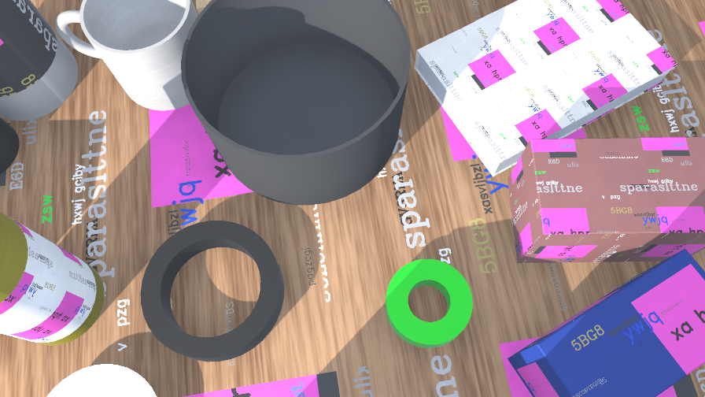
Seen from the camera, which is farther off, the box seen at (608, 199) or the mug seen at (135, 31)? Answer in a sentence.
=> In this photo, of the box seen at (608, 199) and the mug seen at (135, 31), the more distant one is the mug.
Is the spot at pixel (640, 68) or is the spot at pixel (559, 182) the farther one from the camera? Answer in a sentence.
=> In terms of distance to the camera, between the spot at pixel (640, 68) and the spot at pixel (559, 182) the larger belongs to the spot at pixel (640, 68).
Depth check: which is nearer the camera, the spot at pixel (553, 45) or the spot at pixel (527, 379)? Answer in a sentence.
=> Of the spot at pixel (553, 45) and the spot at pixel (527, 379), the lower depth value goes to the spot at pixel (527, 379).
